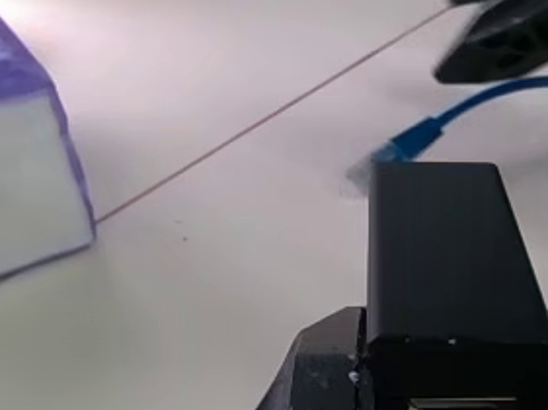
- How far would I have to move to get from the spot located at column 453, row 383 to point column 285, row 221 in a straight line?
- 0.199 meters
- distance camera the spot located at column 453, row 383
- 0.070 meters
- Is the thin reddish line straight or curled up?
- The thin reddish line is straight.
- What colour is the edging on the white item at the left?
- The edging is purple.
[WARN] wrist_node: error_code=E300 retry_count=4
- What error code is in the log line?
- E300
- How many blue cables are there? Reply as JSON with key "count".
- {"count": 1}
